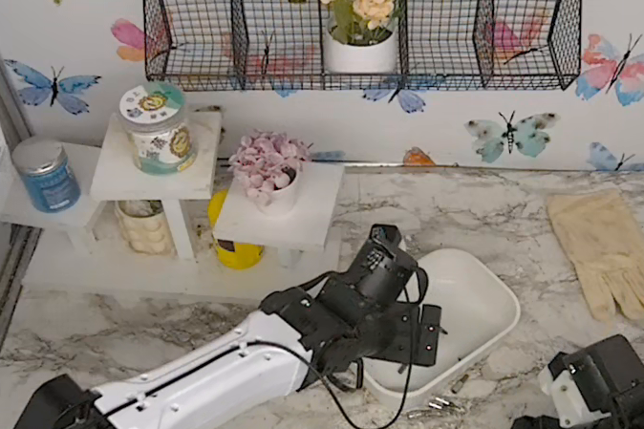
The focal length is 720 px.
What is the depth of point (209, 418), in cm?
53.2
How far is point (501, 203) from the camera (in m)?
1.194
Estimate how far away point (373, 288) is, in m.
0.669
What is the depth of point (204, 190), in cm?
89.7
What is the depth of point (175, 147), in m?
0.881
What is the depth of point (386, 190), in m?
1.217
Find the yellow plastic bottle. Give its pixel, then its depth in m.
(237, 254), 1.045 m
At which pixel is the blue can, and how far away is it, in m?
(51, 182), 0.921 m
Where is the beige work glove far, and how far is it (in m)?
(611, 263), 1.100 m
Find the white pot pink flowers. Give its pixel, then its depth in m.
(268, 164), 0.885 m
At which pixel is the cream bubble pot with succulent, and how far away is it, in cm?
(144, 224), 105.2 cm
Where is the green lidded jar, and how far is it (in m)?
(161, 136), 0.862 m
